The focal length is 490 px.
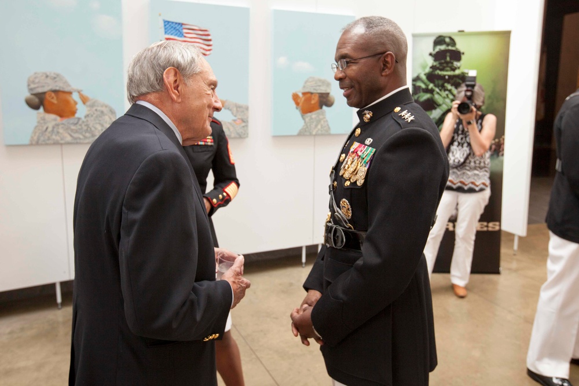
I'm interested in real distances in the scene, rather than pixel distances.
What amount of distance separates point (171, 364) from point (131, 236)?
1.47 feet

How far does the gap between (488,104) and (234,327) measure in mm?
3143

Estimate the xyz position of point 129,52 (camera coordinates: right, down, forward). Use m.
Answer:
(-1.35, -1.18, 4.16)

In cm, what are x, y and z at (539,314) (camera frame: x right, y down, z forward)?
(149, 72, 294)

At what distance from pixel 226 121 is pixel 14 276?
2195 mm

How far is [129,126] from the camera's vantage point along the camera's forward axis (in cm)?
137

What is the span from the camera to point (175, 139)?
4.75 ft

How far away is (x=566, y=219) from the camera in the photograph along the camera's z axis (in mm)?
2725

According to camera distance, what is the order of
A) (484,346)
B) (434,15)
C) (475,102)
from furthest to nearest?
(434,15)
(475,102)
(484,346)

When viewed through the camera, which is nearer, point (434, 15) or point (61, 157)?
point (61, 157)

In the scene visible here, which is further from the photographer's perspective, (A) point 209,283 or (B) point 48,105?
(B) point 48,105

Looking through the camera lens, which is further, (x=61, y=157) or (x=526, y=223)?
(x=526, y=223)

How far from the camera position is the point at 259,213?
4949mm

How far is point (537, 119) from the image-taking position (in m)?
9.16

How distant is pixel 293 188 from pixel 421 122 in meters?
3.53

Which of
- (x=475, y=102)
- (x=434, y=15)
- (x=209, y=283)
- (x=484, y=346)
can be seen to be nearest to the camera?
(x=209, y=283)

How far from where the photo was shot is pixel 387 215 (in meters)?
1.51

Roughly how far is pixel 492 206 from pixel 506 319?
1291mm

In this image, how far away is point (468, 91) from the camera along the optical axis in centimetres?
409

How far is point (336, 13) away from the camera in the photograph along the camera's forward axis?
197 inches

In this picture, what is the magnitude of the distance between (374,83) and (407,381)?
1042mm

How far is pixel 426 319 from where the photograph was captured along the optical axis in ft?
5.87

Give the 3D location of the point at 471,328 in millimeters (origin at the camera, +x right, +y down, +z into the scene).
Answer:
(1432, 1070, 3891)
